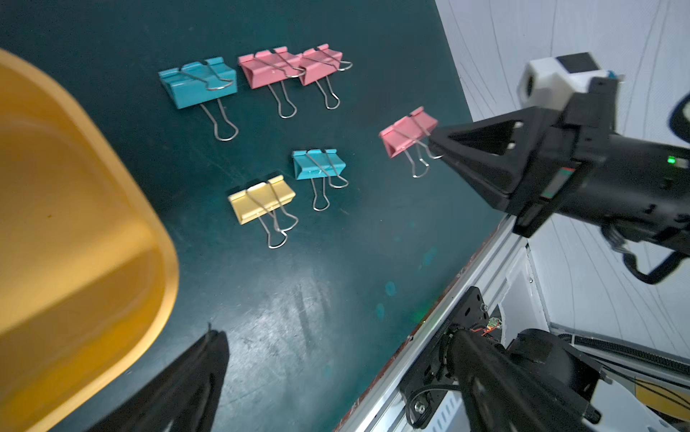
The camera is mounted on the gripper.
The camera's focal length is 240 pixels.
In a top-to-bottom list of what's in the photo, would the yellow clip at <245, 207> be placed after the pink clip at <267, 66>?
yes
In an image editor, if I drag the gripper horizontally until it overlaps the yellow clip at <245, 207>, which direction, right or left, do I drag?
left
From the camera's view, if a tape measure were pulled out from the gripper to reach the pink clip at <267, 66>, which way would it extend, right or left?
left
